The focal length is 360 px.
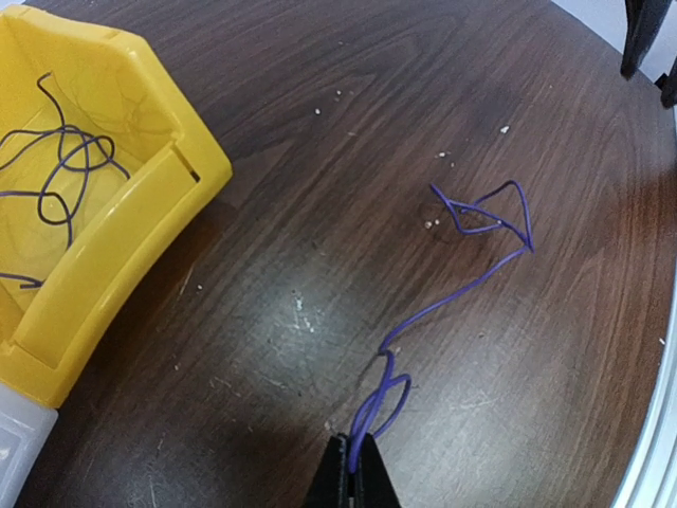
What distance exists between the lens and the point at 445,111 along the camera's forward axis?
0.208 meters

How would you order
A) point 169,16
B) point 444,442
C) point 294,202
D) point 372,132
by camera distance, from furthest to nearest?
point 169,16, point 372,132, point 294,202, point 444,442

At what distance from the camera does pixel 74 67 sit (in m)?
0.109

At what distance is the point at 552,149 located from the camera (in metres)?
0.215

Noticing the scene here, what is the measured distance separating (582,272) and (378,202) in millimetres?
129

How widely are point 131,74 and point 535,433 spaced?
0.747 feet

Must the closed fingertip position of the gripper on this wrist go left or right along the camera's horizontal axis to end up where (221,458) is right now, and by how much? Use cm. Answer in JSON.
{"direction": "left", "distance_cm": 5.1}

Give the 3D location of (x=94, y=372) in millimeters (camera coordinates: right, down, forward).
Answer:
(-109, 46, 123)

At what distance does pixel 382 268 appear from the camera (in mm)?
161

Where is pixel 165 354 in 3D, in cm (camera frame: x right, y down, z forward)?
(-7.6, 3.7, 13.2)

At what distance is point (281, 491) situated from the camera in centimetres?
12.0

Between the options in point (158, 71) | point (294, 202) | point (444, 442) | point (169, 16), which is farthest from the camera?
point (169, 16)

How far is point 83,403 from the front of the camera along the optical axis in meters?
0.117

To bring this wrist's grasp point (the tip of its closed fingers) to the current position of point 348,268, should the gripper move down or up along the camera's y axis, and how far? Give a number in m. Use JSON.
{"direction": "up", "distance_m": 0.051}

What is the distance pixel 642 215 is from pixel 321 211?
0.819 ft

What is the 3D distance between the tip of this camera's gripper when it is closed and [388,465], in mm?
49

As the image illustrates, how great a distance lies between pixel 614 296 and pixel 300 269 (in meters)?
0.188

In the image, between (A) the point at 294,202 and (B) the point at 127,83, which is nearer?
(B) the point at 127,83

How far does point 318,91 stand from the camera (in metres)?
0.197

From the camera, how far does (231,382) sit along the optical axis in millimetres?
133

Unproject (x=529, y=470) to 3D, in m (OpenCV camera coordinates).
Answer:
(0.086, 0.098, 0.135)

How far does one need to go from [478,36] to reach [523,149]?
0.136m

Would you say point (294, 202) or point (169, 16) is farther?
point (169, 16)

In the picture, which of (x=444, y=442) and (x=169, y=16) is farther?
(x=169, y=16)

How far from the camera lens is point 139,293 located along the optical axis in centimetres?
13.9

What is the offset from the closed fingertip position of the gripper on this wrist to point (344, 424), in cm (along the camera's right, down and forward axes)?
(-0.2, 1.1, 4.0)

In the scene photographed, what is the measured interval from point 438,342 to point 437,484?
63 millimetres
